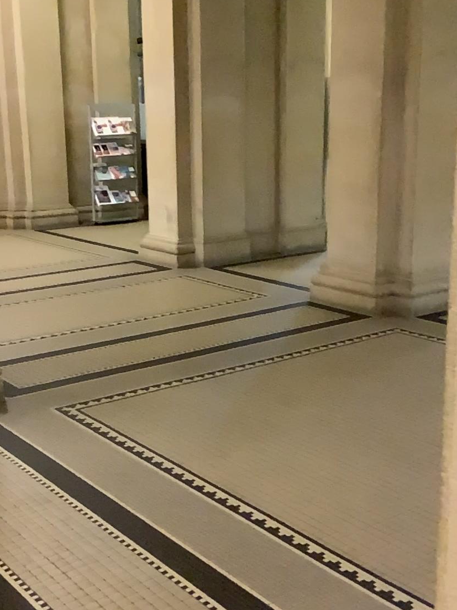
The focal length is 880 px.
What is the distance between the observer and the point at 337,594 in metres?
2.89

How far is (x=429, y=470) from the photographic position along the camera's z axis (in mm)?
3894

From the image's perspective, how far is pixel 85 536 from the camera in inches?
130

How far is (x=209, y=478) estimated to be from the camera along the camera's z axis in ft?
12.5

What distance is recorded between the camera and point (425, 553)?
317 cm

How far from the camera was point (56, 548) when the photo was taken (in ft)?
10.5

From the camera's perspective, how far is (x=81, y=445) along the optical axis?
4.18 metres

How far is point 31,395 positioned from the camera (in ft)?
15.8

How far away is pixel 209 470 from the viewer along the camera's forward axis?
389 centimetres
